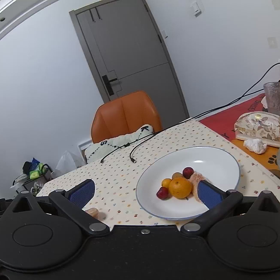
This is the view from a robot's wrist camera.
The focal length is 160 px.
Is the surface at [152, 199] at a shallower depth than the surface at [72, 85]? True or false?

true

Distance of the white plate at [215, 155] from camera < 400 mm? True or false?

true

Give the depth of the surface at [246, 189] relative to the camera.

Roughly 237 mm from the viewpoint.

